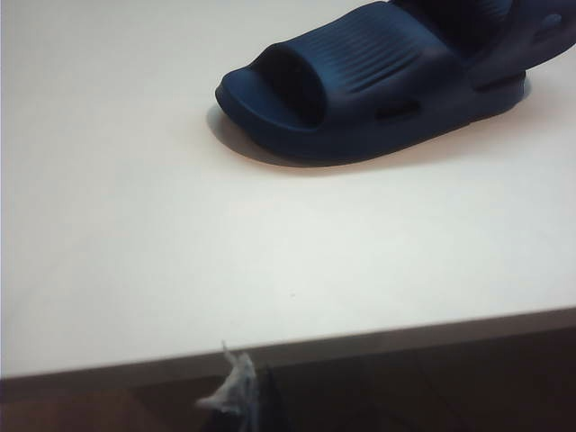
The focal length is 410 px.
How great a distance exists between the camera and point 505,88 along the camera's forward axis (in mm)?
338

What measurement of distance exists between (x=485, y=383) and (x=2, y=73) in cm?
81.3

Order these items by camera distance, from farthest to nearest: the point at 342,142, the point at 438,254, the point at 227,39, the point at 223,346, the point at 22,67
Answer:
the point at 227,39
the point at 22,67
the point at 342,142
the point at 438,254
the point at 223,346

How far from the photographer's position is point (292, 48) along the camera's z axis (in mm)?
293

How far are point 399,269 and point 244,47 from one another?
0.286 metres

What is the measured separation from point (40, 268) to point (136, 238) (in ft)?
0.157

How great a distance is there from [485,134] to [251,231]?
0.715 ft

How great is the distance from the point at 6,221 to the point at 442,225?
25.7 centimetres

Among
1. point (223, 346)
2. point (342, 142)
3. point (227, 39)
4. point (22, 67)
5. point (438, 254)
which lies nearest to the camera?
point (223, 346)

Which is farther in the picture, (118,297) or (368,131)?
(368,131)

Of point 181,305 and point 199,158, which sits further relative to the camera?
point 199,158

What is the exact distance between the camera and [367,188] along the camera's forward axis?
27.7 centimetres

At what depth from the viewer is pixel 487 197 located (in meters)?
0.280

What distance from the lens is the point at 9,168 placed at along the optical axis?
10.22 inches

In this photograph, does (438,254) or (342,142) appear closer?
(438,254)

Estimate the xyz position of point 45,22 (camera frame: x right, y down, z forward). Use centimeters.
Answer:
(-24.9, -19.4, 40.6)

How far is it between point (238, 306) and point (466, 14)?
288 mm

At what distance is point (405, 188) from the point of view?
28.0 centimetres

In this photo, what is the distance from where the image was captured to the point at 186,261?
0.223 metres

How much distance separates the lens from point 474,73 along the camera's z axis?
298 millimetres

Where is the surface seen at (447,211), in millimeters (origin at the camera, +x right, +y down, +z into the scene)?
(99, -3, 267)

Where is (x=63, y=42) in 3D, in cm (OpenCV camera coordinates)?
(-21.5, -16.2, 37.9)

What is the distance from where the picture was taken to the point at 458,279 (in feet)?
0.753
